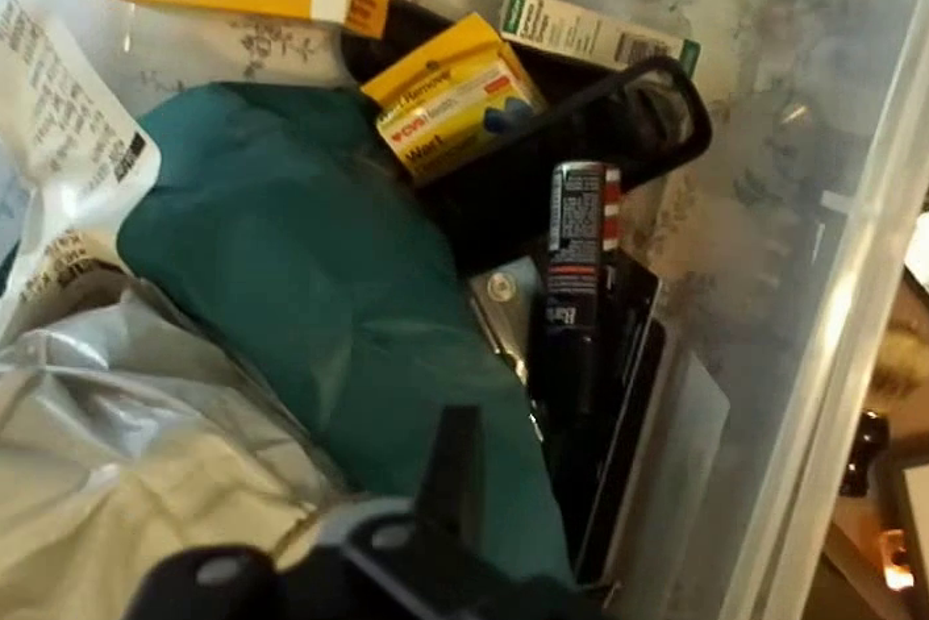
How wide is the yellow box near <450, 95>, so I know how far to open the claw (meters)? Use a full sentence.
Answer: To grasp the yellow box near <450, 95>, the gripper must open about 0.060 meters.
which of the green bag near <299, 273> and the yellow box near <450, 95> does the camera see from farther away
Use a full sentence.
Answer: Of the green bag near <299, 273> and the yellow box near <450, 95>, the camera is farther from the yellow box.
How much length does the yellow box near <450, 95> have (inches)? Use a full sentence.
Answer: The true length of the yellow box near <450, 95>, not its pixel size, is 3.4 inches.
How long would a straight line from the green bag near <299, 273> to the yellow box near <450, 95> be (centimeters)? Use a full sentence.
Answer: The distance separating the green bag near <299, 273> and the yellow box near <450, 95> is roughly 23.0 centimeters.
